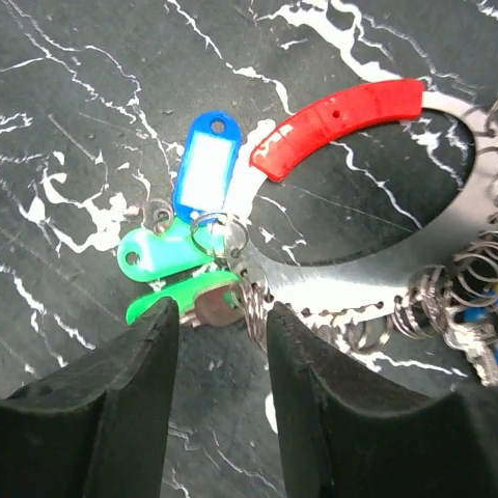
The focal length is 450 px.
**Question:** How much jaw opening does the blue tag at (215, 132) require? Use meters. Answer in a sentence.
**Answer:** Width-wise, the blue tag at (215, 132) comes in at 0.021 meters.

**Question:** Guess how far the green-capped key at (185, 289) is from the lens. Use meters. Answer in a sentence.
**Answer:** The green-capped key at (185, 289) has a depth from the camera of 0.180 meters.

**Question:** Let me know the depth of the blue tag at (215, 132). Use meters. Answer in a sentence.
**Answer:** Looking through the camera, the blue tag at (215, 132) is about 0.187 meters away.

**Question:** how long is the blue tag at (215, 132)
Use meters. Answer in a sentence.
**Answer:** From one end to the other, the blue tag at (215, 132) is roughly 0.048 meters.

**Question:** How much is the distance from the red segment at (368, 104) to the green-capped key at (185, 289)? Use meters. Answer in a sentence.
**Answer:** The direct distance between the red segment at (368, 104) and the green-capped key at (185, 289) works out to 0.108 meters.

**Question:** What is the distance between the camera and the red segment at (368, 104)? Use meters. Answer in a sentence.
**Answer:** The depth of the red segment at (368, 104) is 0.187 meters.

